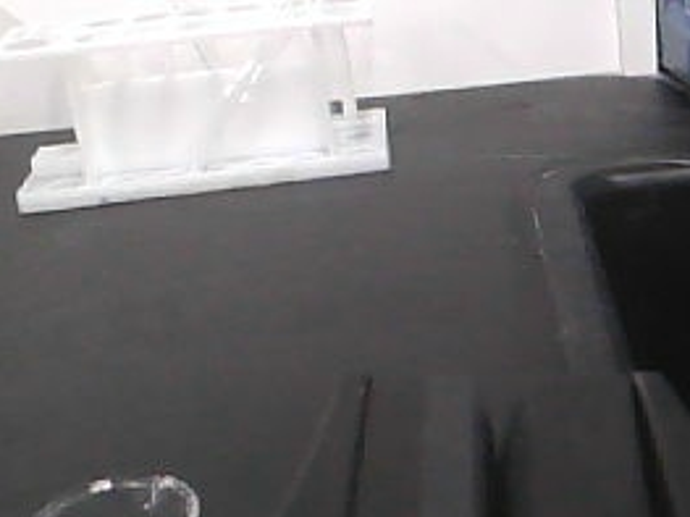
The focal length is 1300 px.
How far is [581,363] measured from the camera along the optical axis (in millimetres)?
538

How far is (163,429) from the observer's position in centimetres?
54.0

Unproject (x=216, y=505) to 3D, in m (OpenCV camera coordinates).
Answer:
(-0.044, 0.087, 0.486)

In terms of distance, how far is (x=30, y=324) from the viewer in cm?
65.0

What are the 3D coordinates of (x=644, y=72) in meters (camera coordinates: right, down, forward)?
(0.210, -0.131, 0.896)

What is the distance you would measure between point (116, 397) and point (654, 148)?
357 millimetres

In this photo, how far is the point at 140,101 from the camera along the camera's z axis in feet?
2.596

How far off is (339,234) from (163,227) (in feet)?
0.353

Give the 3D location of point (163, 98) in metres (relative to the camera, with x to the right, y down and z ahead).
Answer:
(-0.107, -0.096, 0.790)

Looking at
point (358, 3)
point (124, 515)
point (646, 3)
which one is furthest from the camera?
point (646, 3)

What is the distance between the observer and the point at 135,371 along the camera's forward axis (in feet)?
1.932

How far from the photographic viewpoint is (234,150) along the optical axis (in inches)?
31.52

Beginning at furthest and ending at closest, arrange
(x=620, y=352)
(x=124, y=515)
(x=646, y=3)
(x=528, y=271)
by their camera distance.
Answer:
(x=646, y=3)
(x=528, y=271)
(x=620, y=352)
(x=124, y=515)

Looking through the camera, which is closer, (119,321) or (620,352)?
(620,352)

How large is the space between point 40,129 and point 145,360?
395mm

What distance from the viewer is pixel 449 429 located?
10.9 centimetres

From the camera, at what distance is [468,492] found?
10.1 cm

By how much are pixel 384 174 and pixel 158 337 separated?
0.685 feet

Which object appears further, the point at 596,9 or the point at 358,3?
the point at 596,9

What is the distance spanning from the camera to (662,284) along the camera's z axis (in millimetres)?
740

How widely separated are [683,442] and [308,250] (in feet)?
1.914

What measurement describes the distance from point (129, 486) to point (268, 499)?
8.6cm

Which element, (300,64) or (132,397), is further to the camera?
(300,64)
